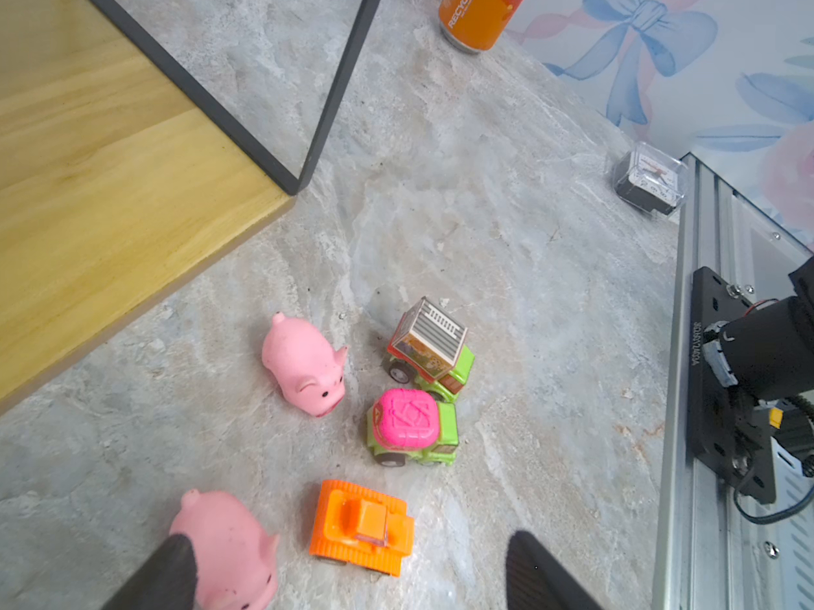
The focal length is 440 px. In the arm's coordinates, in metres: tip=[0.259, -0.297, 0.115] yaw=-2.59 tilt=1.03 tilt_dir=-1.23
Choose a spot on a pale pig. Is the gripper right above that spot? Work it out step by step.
Pale pig: pixel (230, 557)
Going straight down, the gripper lands at: (273, 566)
Gap right in the picture ≈ -0.016 m
Gap up in the picture ≈ 0.003 m
Picture right, in the arm's axes = (cos(yaw), sin(yaw)) = (cos(-2.59), sin(-2.59)) = (-0.852, -0.524)
Picture up, in the arm's axes = (-sin(yaw), cos(yaw)) = (0.524, -0.852)
Move = gap right × picture right + gap up × picture up = -0.016 × (-0.852, -0.524) + 0.003 × (0.524, -0.852) = (0.015, 0.006) m
Target = tip + move = (0.259, -0.297) + (0.015, 0.006) = (0.274, -0.291) m
Length of the move = √(0.015² + 0.006²) = 0.016 m
Lined up (within 0.02 m)? 0.016 < 0.02, so yes
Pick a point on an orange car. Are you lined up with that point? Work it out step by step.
Orange car: pixel (361, 526)
Going straight down, the gripper lands at: (273, 566)
Gap right in the picture ≈ 0.033 m
Gap up in the picture ≈ 0.013 m
Picture right, in the arm's axes = (cos(yaw), sin(yaw)) = (cos(-2.59), sin(-2.59)) = (-0.852, -0.524)
Picture up, in the arm's axes = (-sin(yaw), cos(yaw)) = (0.524, -0.852)
Move = gap right × picture right + gap up × picture up = 0.033 × (-0.852, -0.524) + 0.013 × (0.524, -0.852) = (-0.021, -0.028) m
Target = tip + move = (0.259, -0.297) + (-0.021, -0.028) = (0.238, -0.325) m
Length of the move = √((-0.021)² + (-0.028)²) = 0.035 m
Lined up (within 0.02 m)? 0.035 ≥ 0.02, so no
